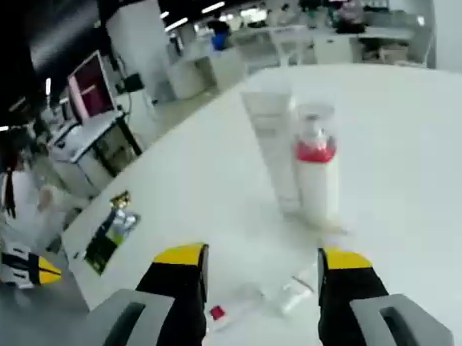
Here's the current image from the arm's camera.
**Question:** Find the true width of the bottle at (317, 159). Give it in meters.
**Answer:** 0.045 meters.

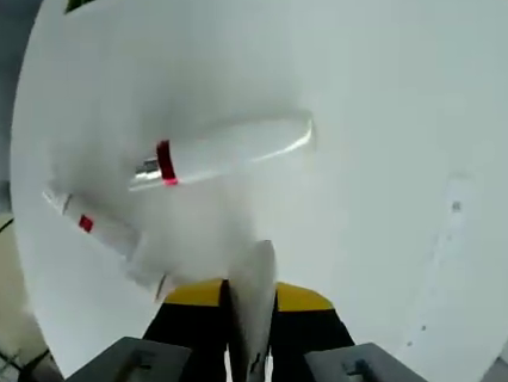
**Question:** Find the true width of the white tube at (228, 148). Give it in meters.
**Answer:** 0.037 meters.

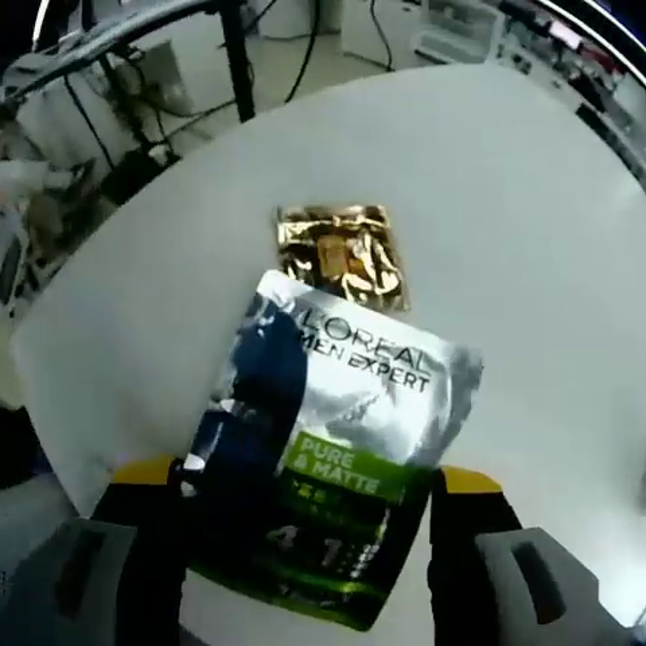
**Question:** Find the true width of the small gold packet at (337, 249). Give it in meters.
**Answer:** 0.065 meters.

